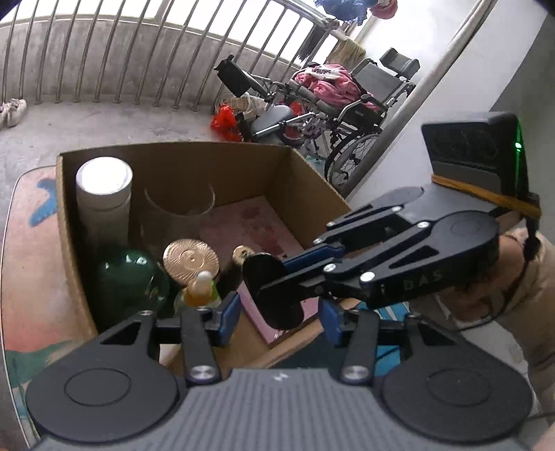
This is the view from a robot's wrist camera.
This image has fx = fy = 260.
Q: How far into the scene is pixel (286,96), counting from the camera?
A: 1.51 meters
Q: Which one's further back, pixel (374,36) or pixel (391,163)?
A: pixel (374,36)
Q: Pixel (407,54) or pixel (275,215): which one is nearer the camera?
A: pixel (275,215)
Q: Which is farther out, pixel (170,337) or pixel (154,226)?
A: pixel (154,226)
